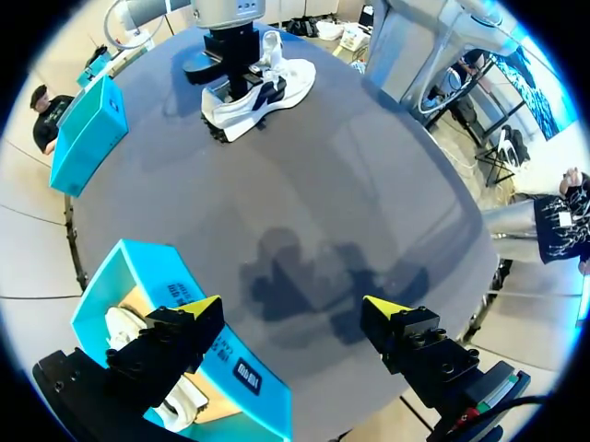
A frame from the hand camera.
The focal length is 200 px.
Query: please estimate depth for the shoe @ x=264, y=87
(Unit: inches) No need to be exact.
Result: 12
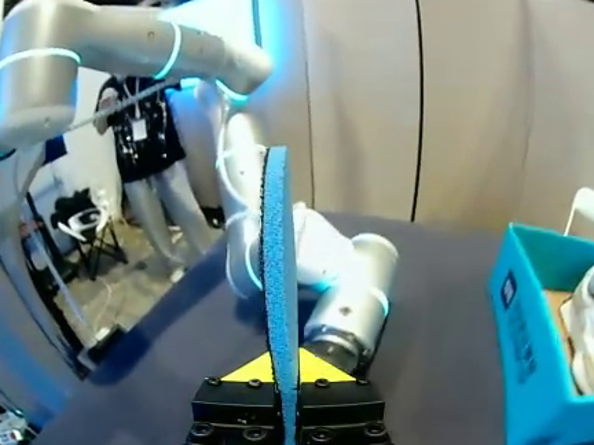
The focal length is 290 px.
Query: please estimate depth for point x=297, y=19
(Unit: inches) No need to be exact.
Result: 60
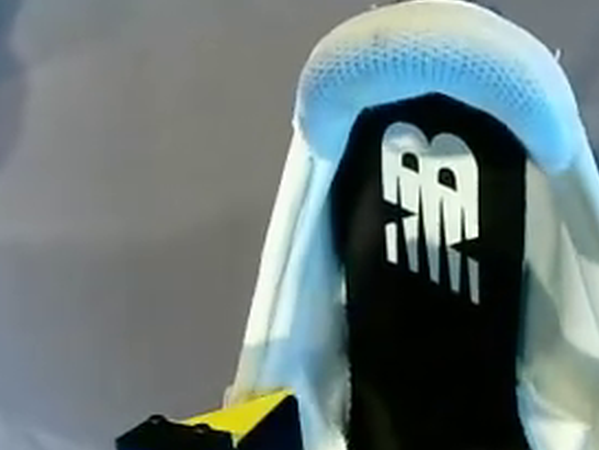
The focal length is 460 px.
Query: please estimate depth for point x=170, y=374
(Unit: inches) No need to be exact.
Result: 9
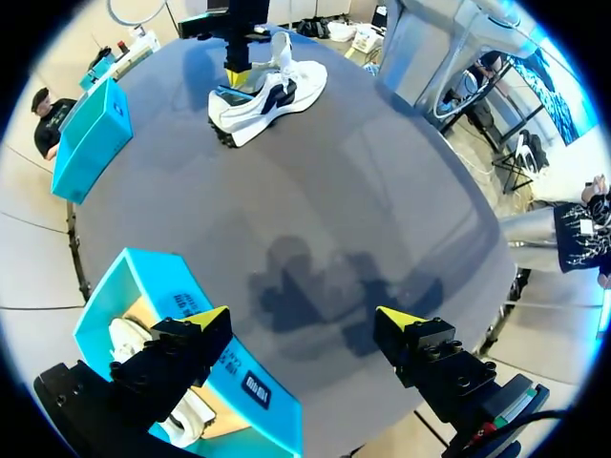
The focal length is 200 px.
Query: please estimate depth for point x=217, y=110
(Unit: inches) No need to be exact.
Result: 11
